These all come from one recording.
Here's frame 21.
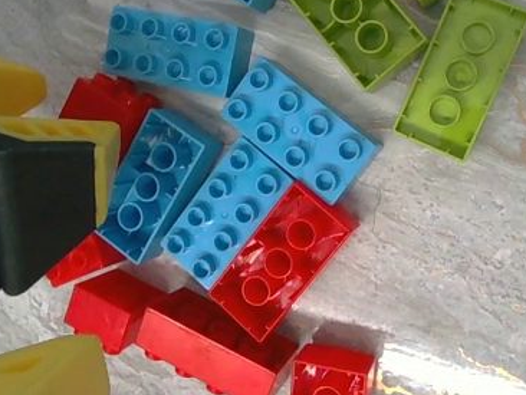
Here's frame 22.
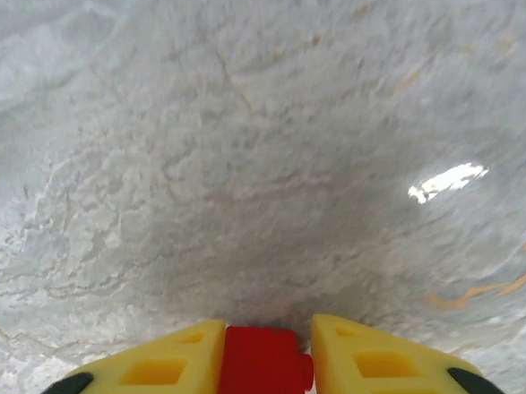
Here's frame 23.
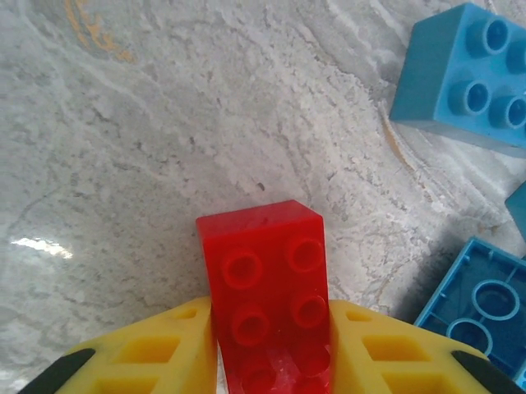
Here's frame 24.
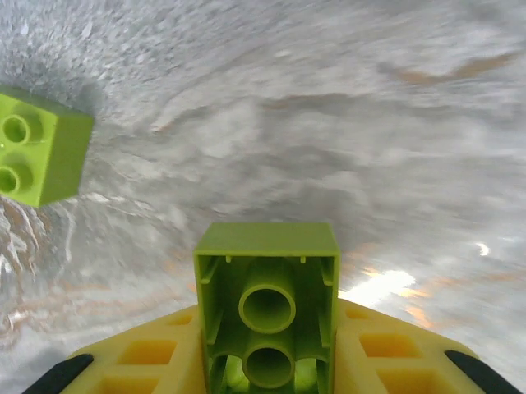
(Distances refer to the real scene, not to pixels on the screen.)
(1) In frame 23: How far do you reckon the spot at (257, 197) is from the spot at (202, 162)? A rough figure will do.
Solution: 20 millimeters.
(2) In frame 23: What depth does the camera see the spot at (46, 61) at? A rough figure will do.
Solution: 75 millimeters.
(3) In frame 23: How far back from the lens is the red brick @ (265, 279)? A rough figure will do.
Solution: 82 millimeters.
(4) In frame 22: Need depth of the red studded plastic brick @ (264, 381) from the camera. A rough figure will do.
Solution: 82 millimeters.
